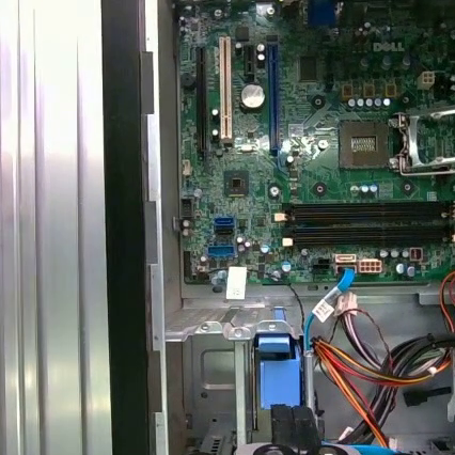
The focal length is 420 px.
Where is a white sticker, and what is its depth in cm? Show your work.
Position in the image: (237, 272)
Opposite edges: (235, 299), (237, 267)
Size in pixels = √((237 − 235)² + (299 − 267)²) = 32 px
Real size ≈ 2.4 cm
Depth = focal length × real size / size in pixels = 420 × 2.4 / 32 = 31.5 cm
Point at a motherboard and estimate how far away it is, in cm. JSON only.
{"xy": [299, 194], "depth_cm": 36.3}
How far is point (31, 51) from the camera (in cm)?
38.5
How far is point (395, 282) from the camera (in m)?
0.37
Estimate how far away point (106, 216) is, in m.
0.21
